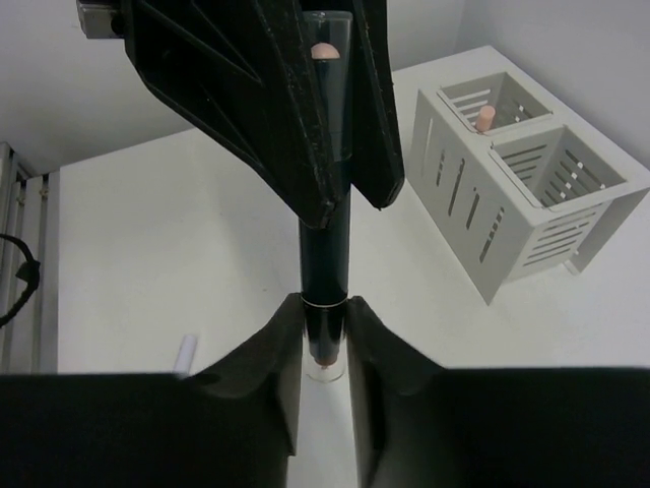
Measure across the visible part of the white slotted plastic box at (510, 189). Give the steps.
True size: about 22.4 cm
Edges: (416, 110), (592, 258)
Size in pixels = sqrt((592 - 416)^2 + (258 - 110)^2) = 230 px
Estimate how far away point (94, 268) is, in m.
0.45
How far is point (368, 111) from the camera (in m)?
0.11
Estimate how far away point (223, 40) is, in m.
0.10
